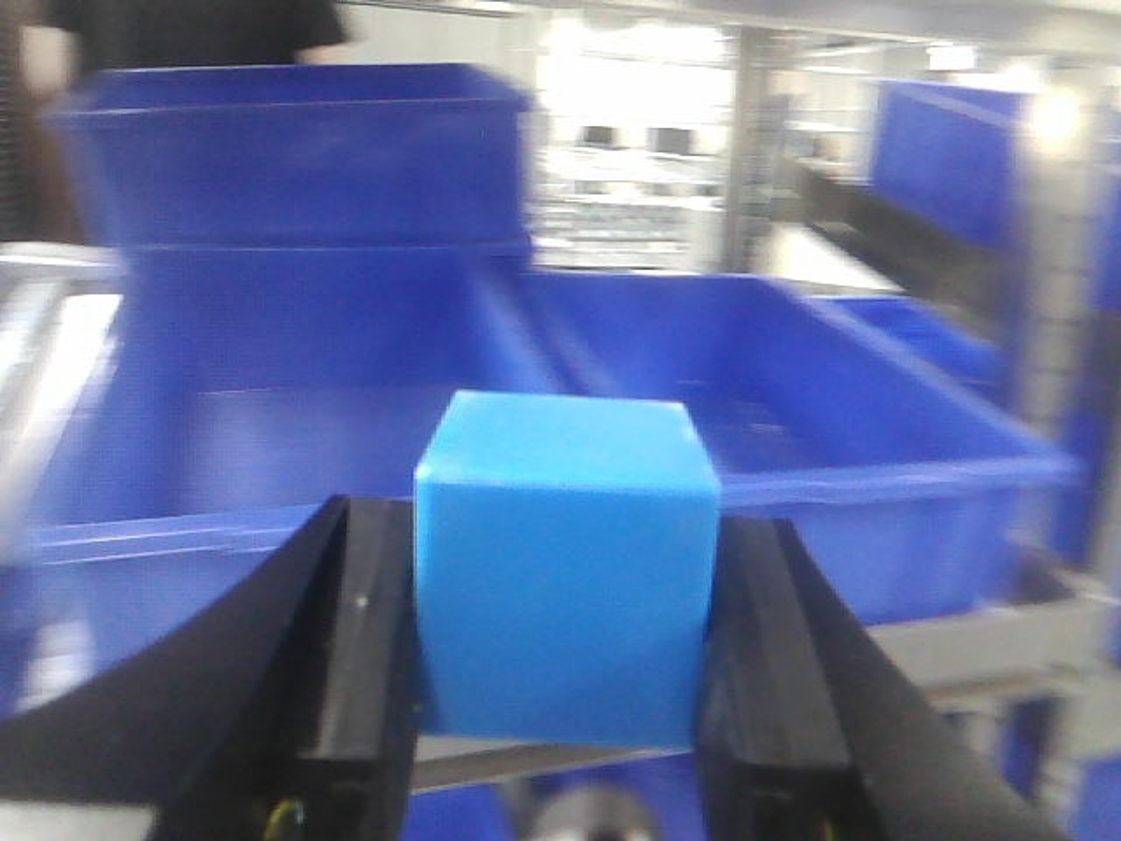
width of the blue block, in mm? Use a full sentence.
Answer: The real-world width of the blue block is close to 35 mm.
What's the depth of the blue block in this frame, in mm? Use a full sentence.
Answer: The blue block is at a depth of 99 mm.
